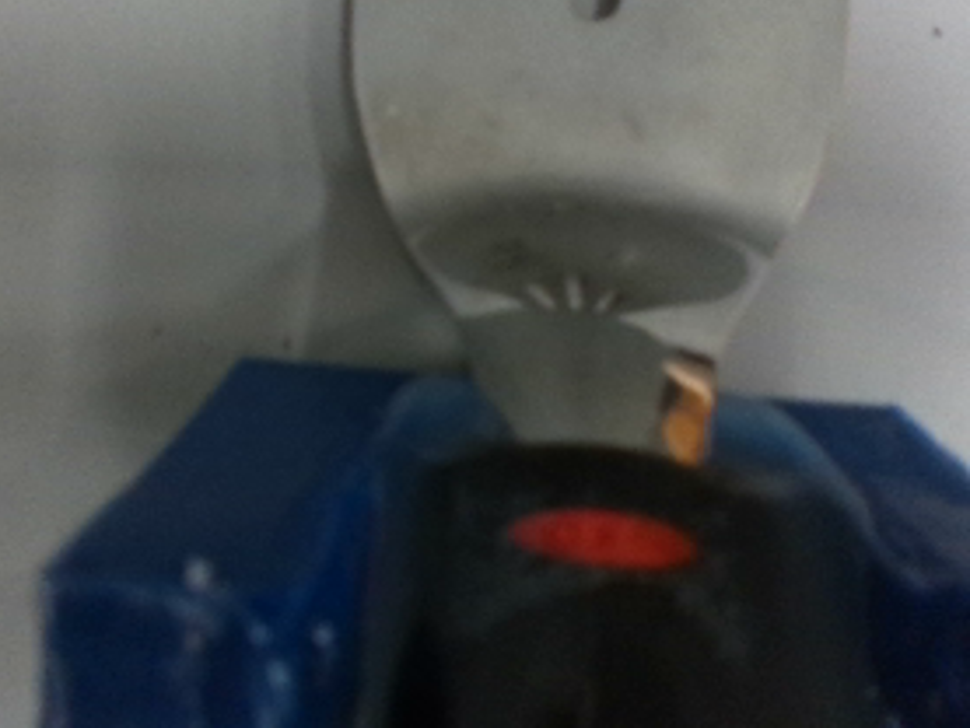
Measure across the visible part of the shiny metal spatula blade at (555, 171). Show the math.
True size ≈ 3.5 cm
Edge pixels: (376, 171), (817, 171)
Size in pixels = 817 − 376 = 441 px
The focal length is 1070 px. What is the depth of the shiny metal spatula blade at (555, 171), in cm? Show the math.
Distance from the camera = focal length × true size ÷ size in pixels = 1070 × 3.5 ÷ 441 = 8.5 cm
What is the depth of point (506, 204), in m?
0.09
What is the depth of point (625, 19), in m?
0.09
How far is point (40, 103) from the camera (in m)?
0.10
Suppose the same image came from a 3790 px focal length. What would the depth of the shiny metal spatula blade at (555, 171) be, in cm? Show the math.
Distance from the camera = focal length × true size ÷ size in pixels = 3790 × 3.5 ÷ 441 = 30.1 cm
